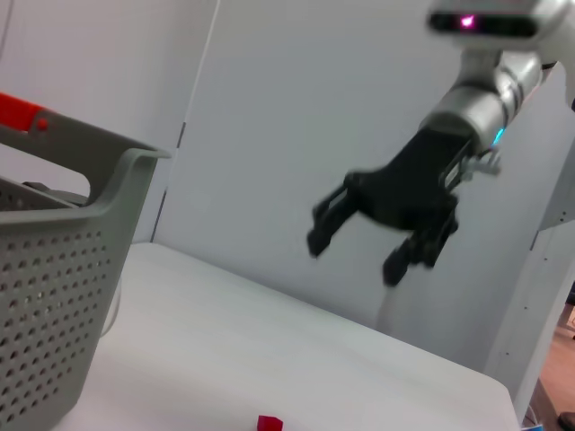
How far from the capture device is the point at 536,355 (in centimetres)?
164.2

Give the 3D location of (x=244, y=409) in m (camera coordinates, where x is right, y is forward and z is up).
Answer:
(-0.032, 0.472, -0.163)

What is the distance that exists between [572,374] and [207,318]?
392.4cm

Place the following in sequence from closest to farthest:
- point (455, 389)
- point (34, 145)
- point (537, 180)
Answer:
point (34, 145)
point (455, 389)
point (537, 180)

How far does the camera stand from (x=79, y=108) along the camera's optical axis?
25.86 inches

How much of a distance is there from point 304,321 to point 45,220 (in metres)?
0.540

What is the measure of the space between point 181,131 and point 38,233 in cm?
65.1

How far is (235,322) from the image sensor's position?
67.1 cm

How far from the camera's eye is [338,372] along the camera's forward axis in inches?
24.33

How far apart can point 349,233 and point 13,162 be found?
48.3 centimetres

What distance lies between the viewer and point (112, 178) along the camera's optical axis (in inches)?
12.35

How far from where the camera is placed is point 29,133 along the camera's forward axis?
426 millimetres

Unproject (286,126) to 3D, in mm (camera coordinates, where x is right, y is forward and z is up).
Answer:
(7, 867, 148)

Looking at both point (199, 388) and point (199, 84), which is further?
point (199, 84)

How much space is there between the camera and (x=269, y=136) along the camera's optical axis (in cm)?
87.3

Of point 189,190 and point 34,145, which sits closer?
point 34,145

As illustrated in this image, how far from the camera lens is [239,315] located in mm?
701

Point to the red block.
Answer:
(268,422)
